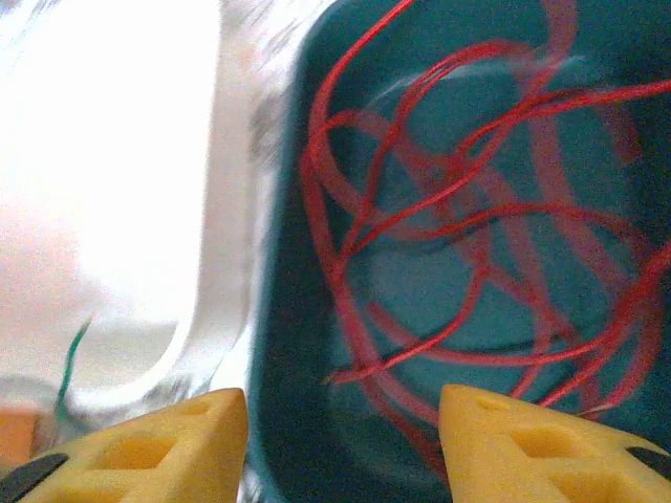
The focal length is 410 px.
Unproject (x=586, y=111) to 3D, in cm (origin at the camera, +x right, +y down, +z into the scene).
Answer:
(12.4, -7.0, 20.2)

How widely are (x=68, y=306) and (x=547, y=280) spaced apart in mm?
303

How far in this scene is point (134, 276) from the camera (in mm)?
277

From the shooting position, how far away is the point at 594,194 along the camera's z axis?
19.3 cm

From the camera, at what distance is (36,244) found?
0.270m

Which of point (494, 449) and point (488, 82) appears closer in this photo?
point (494, 449)

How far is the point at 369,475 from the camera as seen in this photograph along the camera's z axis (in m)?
0.191

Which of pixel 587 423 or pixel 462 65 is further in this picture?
pixel 462 65

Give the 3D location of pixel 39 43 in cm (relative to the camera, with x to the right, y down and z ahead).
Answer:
(-20.2, -14.0, 27.3)

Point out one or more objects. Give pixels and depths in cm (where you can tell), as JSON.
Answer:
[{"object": "teal bowl", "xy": [283, 398], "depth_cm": 18.0}, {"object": "red cable", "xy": [421, 204]}]

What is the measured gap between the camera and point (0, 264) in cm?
24.9

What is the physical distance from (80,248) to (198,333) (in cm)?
15.8

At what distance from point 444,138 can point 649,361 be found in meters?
0.142

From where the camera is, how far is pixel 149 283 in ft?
0.891

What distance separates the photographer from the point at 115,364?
26.5 cm

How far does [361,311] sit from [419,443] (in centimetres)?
6.9

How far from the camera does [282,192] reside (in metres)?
0.180

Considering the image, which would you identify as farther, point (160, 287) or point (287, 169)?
point (160, 287)
